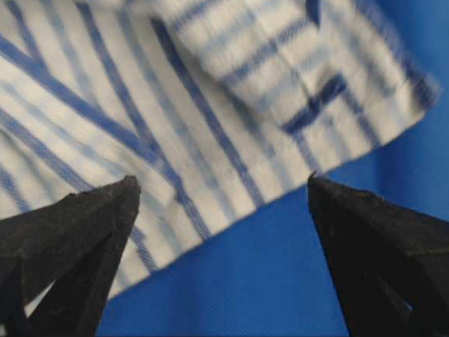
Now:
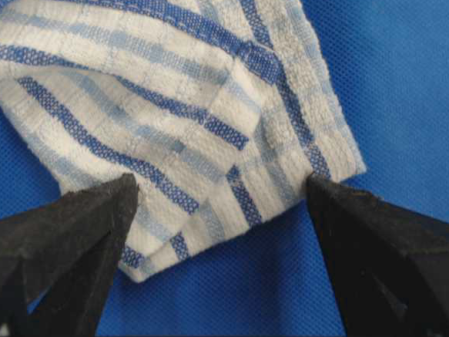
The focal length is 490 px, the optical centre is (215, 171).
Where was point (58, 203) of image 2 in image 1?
on the gripper
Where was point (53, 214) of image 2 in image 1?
on the gripper
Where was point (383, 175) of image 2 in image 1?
[432, 187]
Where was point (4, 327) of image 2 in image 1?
on the gripper
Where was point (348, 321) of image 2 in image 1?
on the gripper
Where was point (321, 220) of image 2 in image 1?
on the gripper
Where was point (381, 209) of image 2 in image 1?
on the gripper
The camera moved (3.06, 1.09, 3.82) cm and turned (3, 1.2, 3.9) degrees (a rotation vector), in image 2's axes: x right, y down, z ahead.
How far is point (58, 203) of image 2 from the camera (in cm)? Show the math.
In image 1: it moves with the camera, so can't triangulate
Estimated depth ≈ 12.9 cm
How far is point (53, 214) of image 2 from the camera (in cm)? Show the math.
In image 1: it moves with the camera, so can't triangulate
Estimated depth ≈ 11.9 cm
